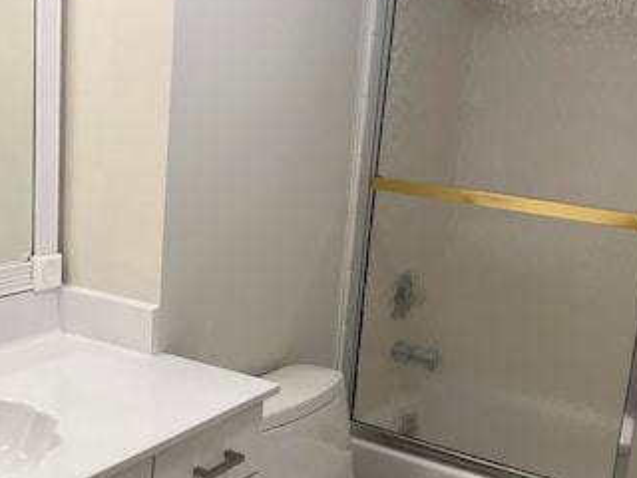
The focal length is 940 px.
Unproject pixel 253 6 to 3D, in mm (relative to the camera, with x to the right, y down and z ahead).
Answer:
(-138, -487, 1991)

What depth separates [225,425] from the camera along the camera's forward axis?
5.38ft

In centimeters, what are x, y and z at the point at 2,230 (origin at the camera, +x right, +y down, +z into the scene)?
(-63, -2, 184)

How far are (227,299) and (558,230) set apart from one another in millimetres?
900

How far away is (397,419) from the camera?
267cm

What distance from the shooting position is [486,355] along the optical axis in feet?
8.60

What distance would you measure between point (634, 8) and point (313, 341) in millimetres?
1131

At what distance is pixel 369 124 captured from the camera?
2.54 meters

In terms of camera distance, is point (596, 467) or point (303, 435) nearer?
point (303, 435)

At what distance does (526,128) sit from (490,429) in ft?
2.69

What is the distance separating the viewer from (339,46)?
238 centimetres

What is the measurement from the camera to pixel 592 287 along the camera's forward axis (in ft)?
8.09

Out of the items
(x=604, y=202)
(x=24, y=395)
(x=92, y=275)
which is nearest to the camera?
(x=24, y=395)

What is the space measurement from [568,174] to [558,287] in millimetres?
306

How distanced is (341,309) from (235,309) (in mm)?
566

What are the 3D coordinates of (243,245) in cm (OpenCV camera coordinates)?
(-17, 2, 210)

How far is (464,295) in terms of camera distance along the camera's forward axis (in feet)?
8.60

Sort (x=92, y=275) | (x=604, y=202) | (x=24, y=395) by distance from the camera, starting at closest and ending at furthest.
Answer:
(x=24, y=395) < (x=92, y=275) < (x=604, y=202)

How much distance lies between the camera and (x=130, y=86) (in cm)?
183

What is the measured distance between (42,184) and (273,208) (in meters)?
0.56

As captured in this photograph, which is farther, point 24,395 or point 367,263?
point 367,263

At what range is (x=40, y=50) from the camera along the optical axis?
1850mm
